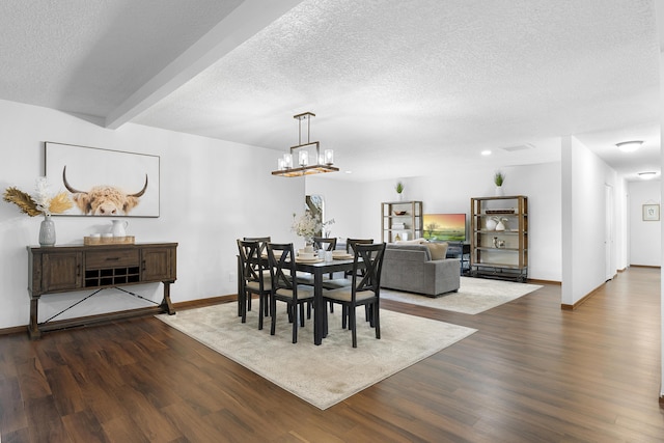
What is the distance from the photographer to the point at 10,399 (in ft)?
8.08

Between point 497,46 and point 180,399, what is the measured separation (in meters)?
3.40

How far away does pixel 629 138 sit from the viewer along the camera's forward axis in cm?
541

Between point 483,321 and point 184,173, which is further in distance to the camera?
point 184,173

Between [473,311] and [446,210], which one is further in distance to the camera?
[446,210]

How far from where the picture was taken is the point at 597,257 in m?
6.55

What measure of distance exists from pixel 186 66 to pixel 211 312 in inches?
127

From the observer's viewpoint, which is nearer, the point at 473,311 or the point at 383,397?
the point at 383,397

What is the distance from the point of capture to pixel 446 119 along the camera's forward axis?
4605mm

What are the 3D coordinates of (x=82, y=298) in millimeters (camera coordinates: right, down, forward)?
(-3078, 947, 4477)

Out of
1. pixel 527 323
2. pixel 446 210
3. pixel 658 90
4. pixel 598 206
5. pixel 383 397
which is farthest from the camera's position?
pixel 446 210

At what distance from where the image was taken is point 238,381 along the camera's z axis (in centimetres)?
276

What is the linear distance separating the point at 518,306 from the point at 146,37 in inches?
217

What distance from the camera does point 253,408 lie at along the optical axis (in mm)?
2359

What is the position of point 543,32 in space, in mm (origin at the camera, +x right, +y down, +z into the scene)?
(1465, -1310, 2518)

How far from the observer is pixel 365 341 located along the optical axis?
3.65 metres

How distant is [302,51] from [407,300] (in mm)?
4065

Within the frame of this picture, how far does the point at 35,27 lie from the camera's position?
254 cm

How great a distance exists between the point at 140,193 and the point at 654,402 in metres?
5.63

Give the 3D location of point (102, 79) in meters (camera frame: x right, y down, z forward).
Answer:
(-2.20, -1.36, 3.48)

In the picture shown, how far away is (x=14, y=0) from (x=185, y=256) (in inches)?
145

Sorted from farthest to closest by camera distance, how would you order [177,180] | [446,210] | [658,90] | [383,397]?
[446,210]
[177,180]
[658,90]
[383,397]

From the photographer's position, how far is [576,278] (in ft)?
17.3
